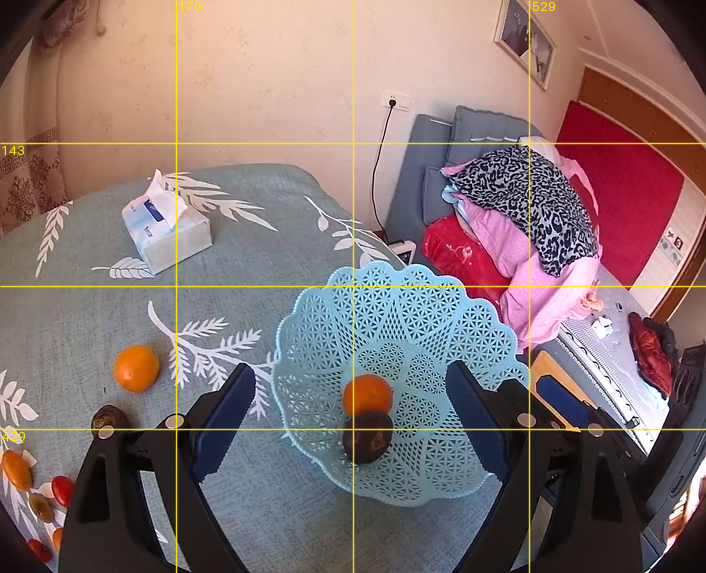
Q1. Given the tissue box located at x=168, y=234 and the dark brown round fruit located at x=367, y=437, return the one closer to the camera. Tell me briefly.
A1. Should be the dark brown round fruit.

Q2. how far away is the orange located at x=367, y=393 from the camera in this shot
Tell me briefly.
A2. About 190 mm from the camera.

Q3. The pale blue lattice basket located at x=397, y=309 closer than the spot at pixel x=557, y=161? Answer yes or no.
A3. yes

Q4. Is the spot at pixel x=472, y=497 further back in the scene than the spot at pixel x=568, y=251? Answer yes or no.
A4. no

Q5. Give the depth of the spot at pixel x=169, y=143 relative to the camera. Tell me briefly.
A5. Depth: 738 mm.

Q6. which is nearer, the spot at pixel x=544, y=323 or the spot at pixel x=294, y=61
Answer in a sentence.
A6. It's the spot at pixel x=294, y=61.

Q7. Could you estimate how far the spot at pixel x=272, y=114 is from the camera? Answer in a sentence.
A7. That's 899 mm.

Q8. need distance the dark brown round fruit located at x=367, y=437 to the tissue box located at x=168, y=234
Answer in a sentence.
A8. I get 281 mm.

